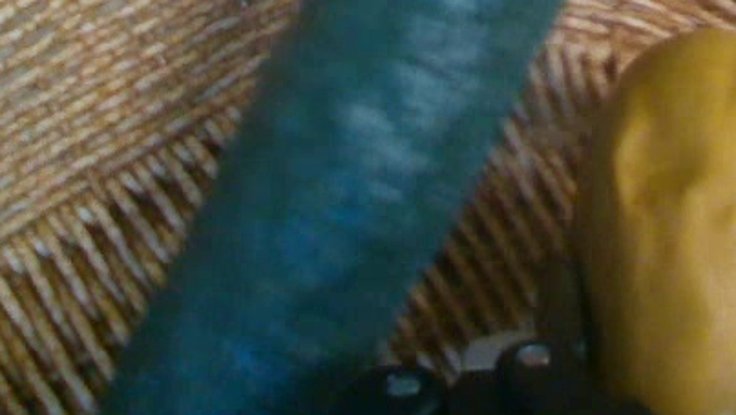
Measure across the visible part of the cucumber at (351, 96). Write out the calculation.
Real span ≈ 3.4 cm
Edge pixels: (275, 53), (480, 169)
Span in the image = √((480 - 275)² + (169 - 53)²) = 236 px
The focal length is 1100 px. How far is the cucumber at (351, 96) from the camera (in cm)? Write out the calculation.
Distance from the camera = focal length · real span / span in the image = 1100 · 3.4 / 236 = 15.8 cm
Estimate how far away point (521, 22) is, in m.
0.15
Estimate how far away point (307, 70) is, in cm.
15.2
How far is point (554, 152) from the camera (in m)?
0.24
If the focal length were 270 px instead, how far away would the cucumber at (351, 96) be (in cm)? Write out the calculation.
Distance from the camera = focal length · real span / span in the image = 270 · 3.4 / 236 = 3.9 cm
